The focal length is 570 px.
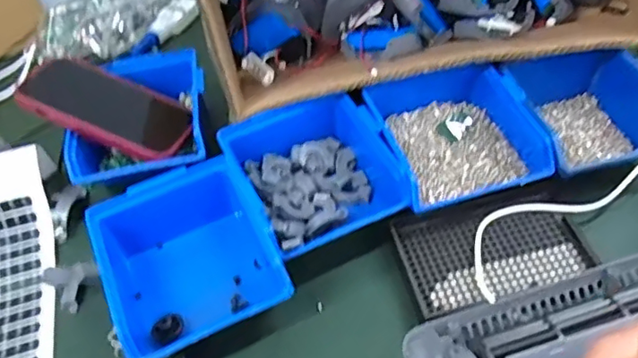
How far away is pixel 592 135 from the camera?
505mm

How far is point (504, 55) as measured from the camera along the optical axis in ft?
1.609

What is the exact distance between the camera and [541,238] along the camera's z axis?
436 mm

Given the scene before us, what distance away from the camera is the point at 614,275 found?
0.388 m

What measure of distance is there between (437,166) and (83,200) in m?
0.324

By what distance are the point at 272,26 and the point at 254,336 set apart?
0.281 metres

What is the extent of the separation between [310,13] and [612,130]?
305 mm

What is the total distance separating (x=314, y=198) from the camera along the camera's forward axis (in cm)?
48.9

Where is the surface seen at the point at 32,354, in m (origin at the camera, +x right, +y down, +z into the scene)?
(-0.218, 0.134, 0.432)

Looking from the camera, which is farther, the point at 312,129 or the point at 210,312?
the point at 312,129

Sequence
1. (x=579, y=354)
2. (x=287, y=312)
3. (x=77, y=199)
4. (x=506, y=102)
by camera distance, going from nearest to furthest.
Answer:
(x=579, y=354) < (x=287, y=312) < (x=506, y=102) < (x=77, y=199)

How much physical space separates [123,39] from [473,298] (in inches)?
19.46

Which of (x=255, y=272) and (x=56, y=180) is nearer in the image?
(x=255, y=272)

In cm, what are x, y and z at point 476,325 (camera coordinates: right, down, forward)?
(10.4, 9.7, 37.7)

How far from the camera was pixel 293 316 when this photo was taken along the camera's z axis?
1.400 ft

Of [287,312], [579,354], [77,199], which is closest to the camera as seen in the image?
[579,354]

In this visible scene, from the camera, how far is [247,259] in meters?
0.462

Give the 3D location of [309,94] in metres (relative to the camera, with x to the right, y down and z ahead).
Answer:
(-0.008, -0.072, 0.486)

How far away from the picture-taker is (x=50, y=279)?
0.463m

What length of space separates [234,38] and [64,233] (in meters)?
0.241

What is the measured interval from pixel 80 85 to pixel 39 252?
0.276 metres

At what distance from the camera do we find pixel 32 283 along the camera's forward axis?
0.475 meters
